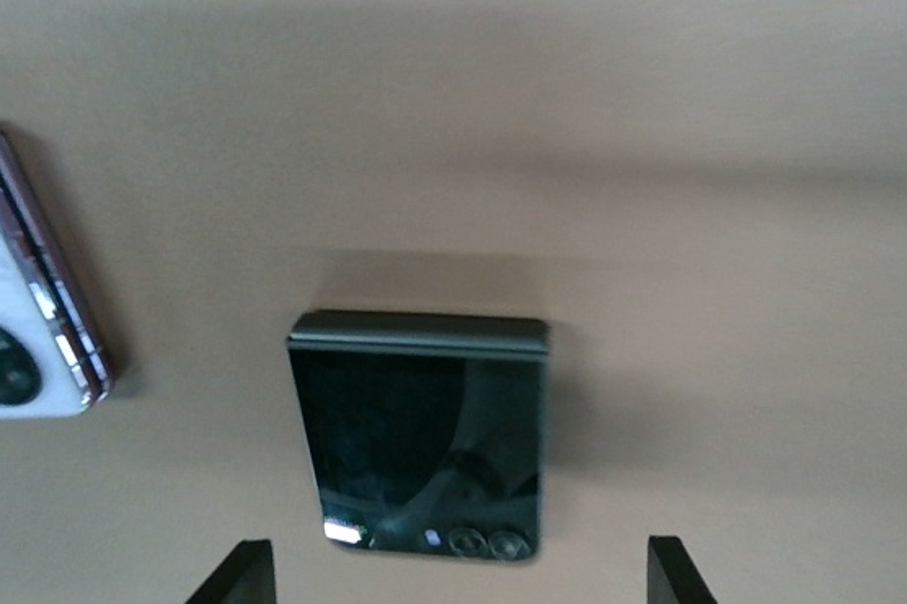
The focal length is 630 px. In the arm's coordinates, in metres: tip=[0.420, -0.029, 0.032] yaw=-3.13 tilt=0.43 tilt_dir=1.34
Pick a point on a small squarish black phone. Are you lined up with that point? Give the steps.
Small squarish black phone: pixel (423, 435)
Where the gripper would land: (476, 487)
Gap right in the picture ≈ -0.014 m
Gap up in the picture ≈ 0.018 m
Picture right, in the arm's axes = (cos(yaw), sin(yaw)) = (cos(-3.13), sin(-3.13)) = (-1.000, -0.012)
Picture up, in the arm's axes = (-sin(yaw), cos(yaw)) = (0.012, -1.000)
Move = gap right · picture right + gap up · picture up = -0.014 · (-1.000, -0.012) + 0.018 · (0.012, -1.000) = (0.014, -0.018) m
New position = tip + move = (0.420, -0.029) + (0.014, -0.018) = (0.434, -0.047) m
Length of the move = √(0.014² + (-0.018)²) = 0.023 m
Lined up (within 0.02 m)? 0.023 ≥ 0.02, so no
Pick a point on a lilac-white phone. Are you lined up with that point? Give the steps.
Lilac-white phone: pixel (28, 322)
Where the gripper would land: (476, 487)
Gap right in the picture ≈ -0.123 m
Gap up in the picture ≈ 0.049 m
Picture right, in the arm's axes = (cos(yaw), sin(yaw)) = (cos(-3.13), sin(-3.13)) = (-1.000, -0.012)
Picture up, in the arm's axes = (-sin(yaw), cos(yaw)) = (0.012, -1.000)
Move = gap right · picture right + gap up · picture up = -0.123 · (-1.000, -0.012) + 0.049 · (0.012, -1.000) = (0.124, -0.048) m
New position = tip + move = (0.420, -0.029) + (0.124, -0.048) = (0.544, -0.077) m
Length of the move = √(0.124² + (-0.048)²) = 0.133 m
Lined up (within 0.02 m)? 0.133 ≥ 0.02, so no
